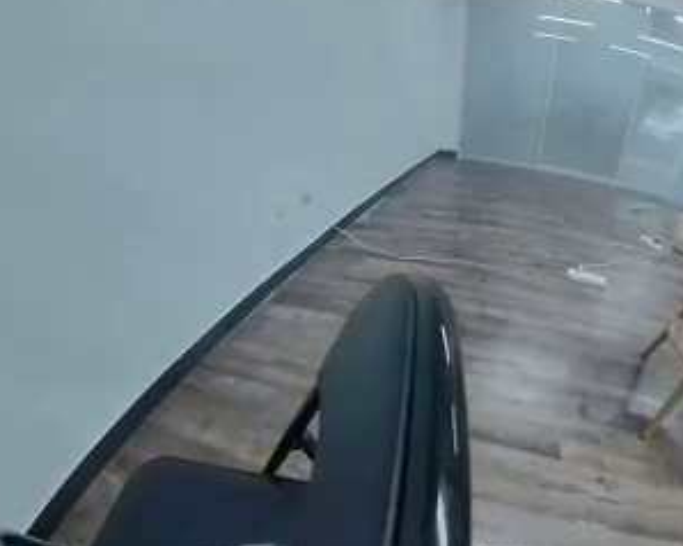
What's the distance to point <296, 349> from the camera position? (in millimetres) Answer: Maybe 1337 millimetres.
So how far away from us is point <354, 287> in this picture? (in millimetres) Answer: The camera is 1712 millimetres from point <354, 287>.
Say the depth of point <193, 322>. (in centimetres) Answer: Depth: 130.4 centimetres.
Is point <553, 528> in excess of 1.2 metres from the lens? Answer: no
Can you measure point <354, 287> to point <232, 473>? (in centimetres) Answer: ~127.7 centimetres
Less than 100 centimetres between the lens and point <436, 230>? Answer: no
